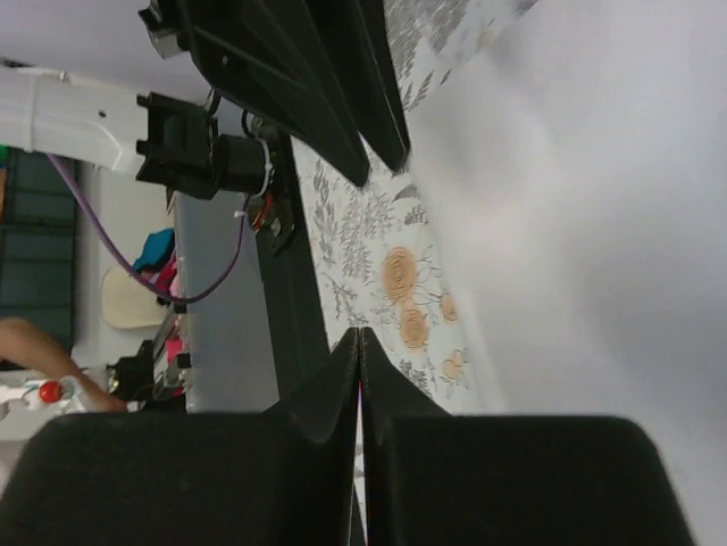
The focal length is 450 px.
For the surface at (524,270) and the surface at (228,130), which is farther from the camera?
I think the surface at (228,130).
What's the straight distance from the surface at (228,130) over to the surface at (662,147)?
Around 24.3 in, point to point.
Who is nearer to the camera, the surface at (319,166) or the surface at (422,22)?
The nearer one is the surface at (422,22).
